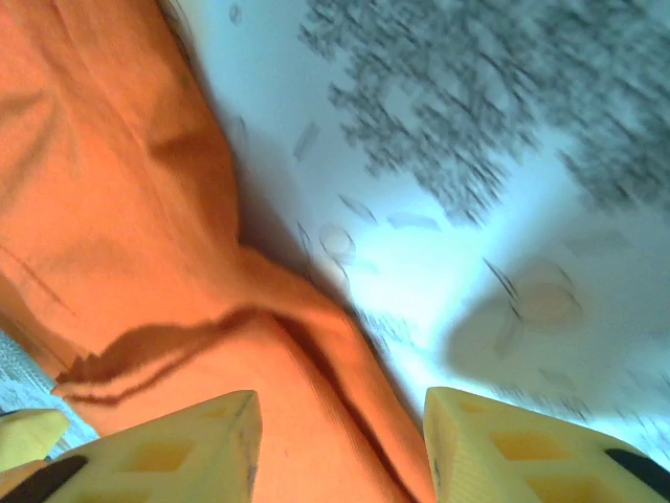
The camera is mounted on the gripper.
> which of the spot at pixel 580,28 and the spot at pixel 527,288 does the camera see from farther away
the spot at pixel 527,288
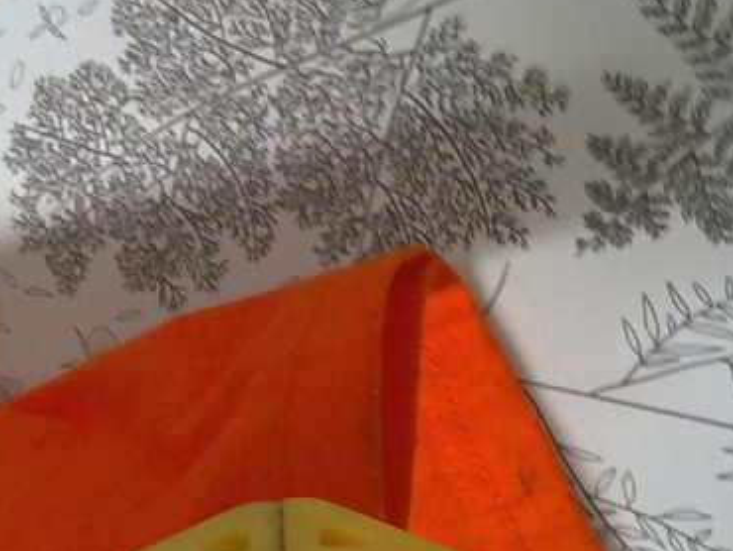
> which of the spot at pixel 177,64 and the spot at pixel 559,506 does the camera see from farther away
the spot at pixel 177,64
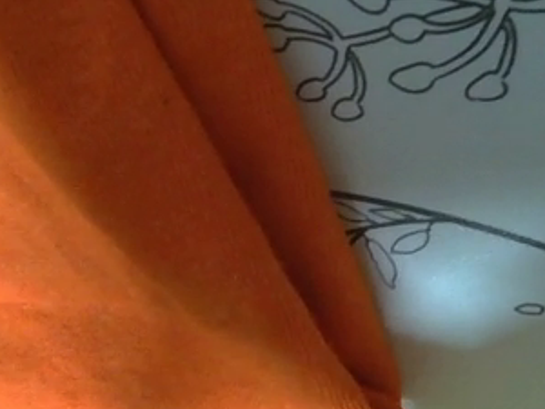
> which of the spot at pixel 336,346 and the spot at pixel 53,359 does the camera see from farther away
the spot at pixel 53,359
